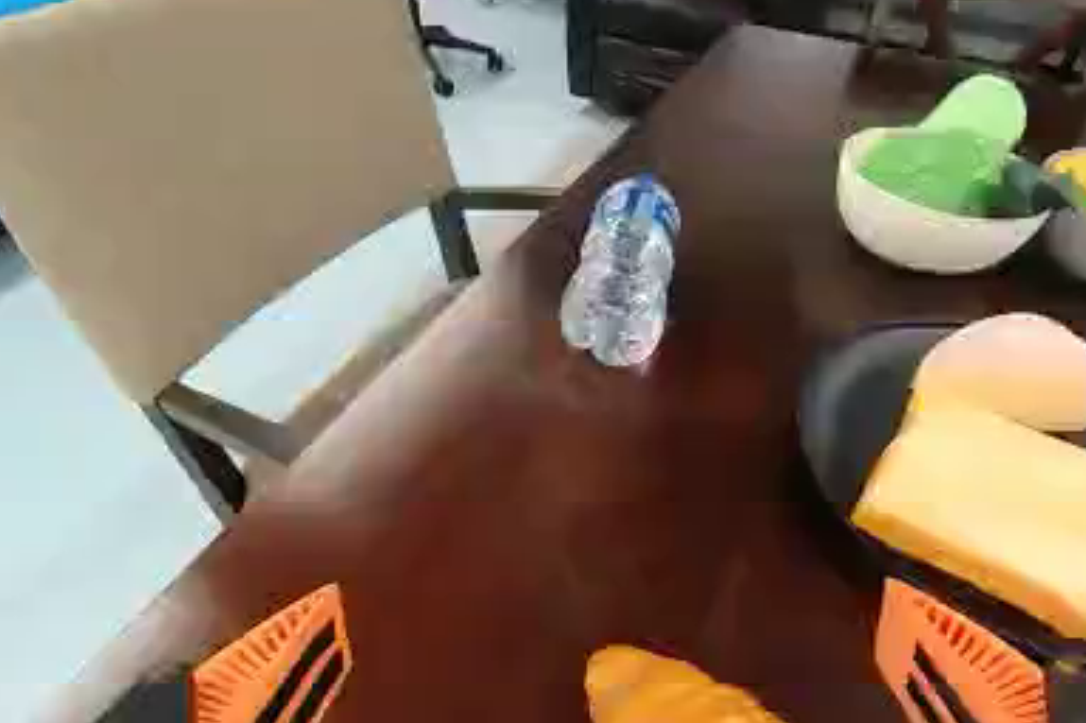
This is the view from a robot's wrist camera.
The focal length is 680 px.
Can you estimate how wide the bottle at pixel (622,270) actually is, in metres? 0.062 m.
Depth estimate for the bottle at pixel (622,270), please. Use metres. 0.426 m.
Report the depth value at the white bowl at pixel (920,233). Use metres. 0.502 m.
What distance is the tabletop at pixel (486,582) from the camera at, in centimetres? 31.2 cm.
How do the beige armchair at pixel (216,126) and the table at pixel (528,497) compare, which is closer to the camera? The table.
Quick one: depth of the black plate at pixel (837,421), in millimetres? 399 mm.
